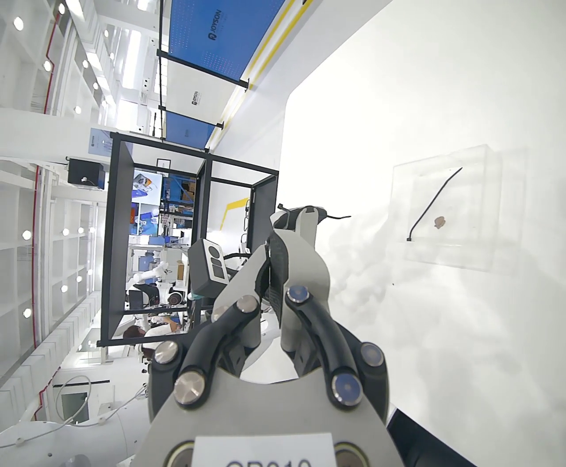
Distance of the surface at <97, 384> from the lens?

About 353.4 cm.

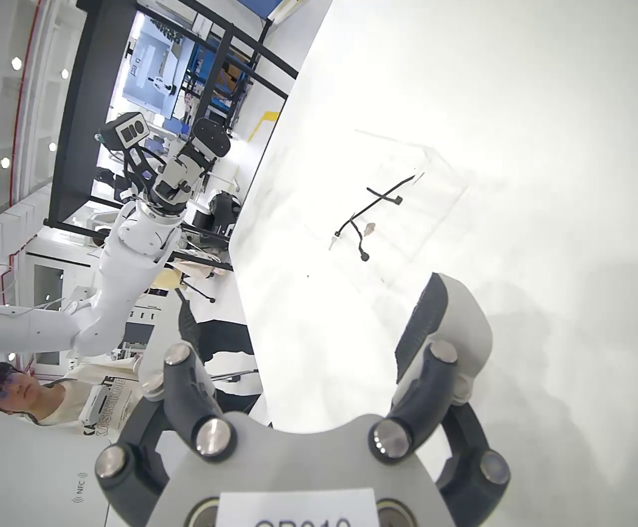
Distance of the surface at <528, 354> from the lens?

About 11.2 cm.

